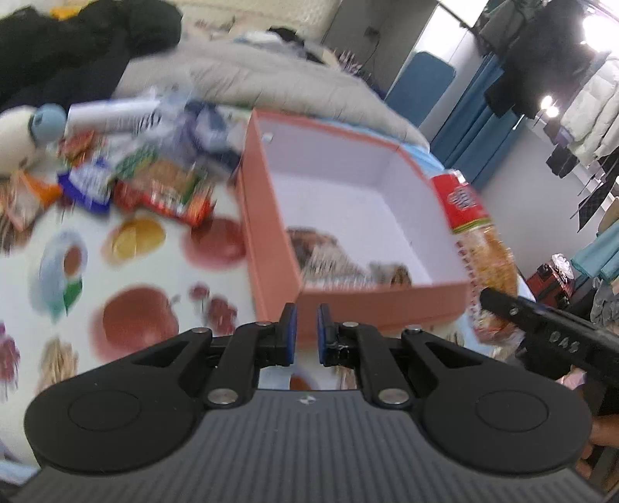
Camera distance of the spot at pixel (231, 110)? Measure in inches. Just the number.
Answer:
25.0
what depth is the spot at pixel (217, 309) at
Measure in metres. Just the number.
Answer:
0.302
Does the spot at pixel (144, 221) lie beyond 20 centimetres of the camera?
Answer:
yes
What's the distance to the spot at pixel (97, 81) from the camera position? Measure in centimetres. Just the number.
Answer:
42.7
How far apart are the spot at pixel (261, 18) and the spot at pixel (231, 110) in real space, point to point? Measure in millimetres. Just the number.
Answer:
1356
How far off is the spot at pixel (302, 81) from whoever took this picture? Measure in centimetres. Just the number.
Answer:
78.9
